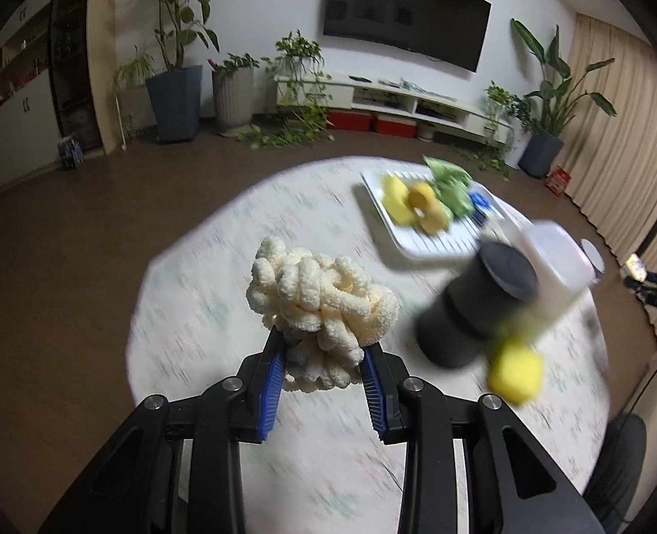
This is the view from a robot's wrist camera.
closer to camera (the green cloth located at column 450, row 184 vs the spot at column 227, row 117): The green cloth located at column 450, row 184
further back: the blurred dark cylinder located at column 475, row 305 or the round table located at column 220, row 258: The round table
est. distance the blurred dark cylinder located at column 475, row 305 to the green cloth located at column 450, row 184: 26.8 cm
